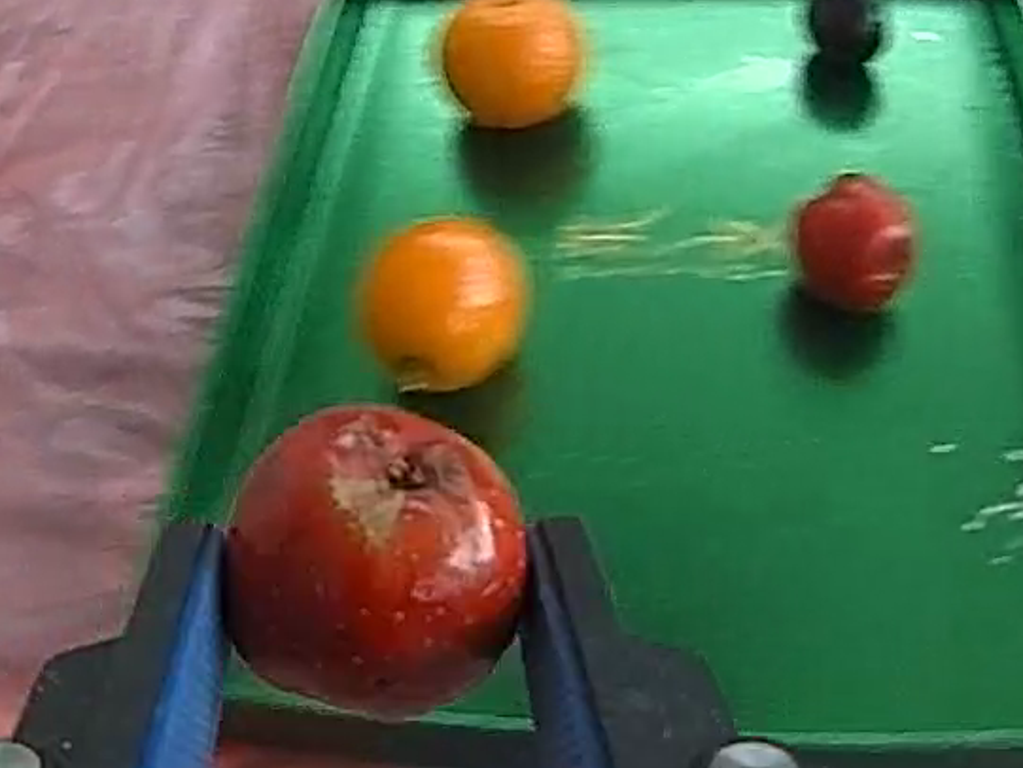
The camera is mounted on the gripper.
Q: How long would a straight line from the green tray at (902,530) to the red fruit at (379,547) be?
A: 183 millimetres.
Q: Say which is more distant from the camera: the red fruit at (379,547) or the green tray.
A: The green tray.
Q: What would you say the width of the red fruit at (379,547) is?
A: 30 millimetres.
